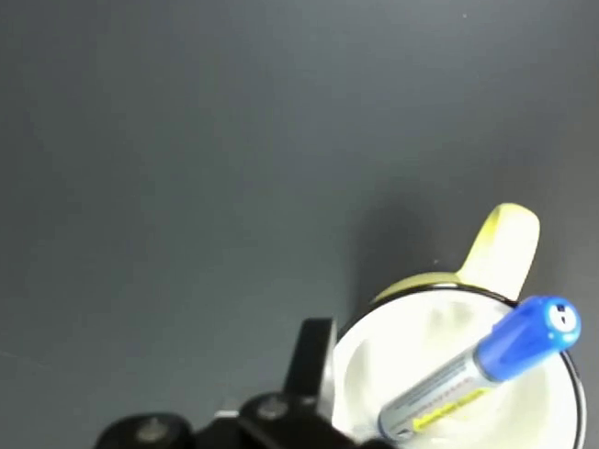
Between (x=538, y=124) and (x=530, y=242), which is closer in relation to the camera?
(x=530, y=242)

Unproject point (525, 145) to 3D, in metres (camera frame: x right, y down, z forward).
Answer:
(0.103, -0.037, 0.301)

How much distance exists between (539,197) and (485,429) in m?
0.118

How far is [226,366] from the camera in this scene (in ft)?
1.092

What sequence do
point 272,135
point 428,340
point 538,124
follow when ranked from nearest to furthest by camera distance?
point 428,340, point 538,124, point 272,135

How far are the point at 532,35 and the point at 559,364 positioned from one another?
0.159 metres

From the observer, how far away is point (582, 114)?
0.969ft

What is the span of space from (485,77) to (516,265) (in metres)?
0.105

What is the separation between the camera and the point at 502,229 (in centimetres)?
24.1

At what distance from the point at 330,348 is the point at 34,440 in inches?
10.51

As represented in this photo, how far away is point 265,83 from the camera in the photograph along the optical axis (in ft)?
1.056

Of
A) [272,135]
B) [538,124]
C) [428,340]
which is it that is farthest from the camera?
[272,135]

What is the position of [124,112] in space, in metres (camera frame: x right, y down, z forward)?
(-0.080, -0.052, 0.335)

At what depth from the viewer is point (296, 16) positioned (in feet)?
1.042

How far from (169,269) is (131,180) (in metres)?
0.046

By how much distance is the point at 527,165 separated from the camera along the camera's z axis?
0.301m

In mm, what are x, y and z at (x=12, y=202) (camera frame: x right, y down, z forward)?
(-136, -10, 348)

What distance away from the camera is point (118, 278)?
0.340 m

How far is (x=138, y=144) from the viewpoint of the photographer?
0.335m

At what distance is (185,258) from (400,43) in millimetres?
143

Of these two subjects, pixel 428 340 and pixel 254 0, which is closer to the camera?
pixel 428 340

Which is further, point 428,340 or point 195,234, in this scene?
point 195,234

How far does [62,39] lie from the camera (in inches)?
13.33
